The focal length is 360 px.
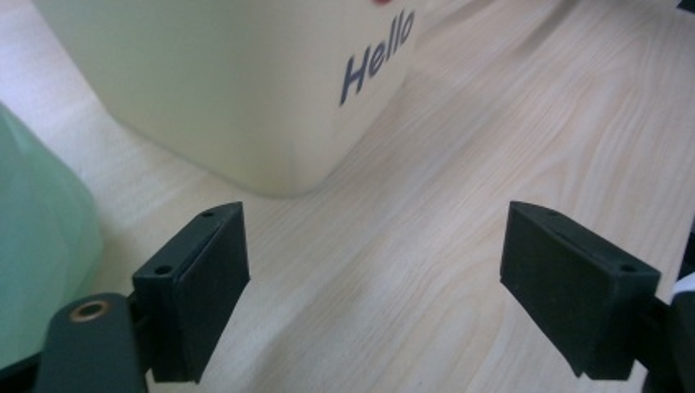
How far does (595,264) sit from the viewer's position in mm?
67

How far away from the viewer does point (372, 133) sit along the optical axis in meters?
0.199

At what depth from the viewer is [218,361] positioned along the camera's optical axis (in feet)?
0.412

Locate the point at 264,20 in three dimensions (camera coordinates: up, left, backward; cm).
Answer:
(4.9, 2.3, -9.8)

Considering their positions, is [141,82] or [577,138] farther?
[577,138]

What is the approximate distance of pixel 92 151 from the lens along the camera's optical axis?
0.179 m

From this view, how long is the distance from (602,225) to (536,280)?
119 millimetres

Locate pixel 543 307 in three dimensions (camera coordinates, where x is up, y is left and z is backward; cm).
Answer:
(-2.6, -4.5, -8.2)

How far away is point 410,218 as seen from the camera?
0.549ft

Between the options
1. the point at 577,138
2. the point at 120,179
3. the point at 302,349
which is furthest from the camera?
the point at 577,138

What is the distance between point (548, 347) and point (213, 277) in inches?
5.01

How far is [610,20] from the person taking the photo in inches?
11.92

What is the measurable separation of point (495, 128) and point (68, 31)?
218mm

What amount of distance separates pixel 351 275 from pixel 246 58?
0.091 meters

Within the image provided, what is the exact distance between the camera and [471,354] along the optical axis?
0.434 ft

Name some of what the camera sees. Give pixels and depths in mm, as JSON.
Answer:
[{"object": "bin", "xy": [246, 81], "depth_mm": 115}]

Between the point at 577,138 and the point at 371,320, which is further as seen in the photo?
the point at 577,138

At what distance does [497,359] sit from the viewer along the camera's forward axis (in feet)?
0.432
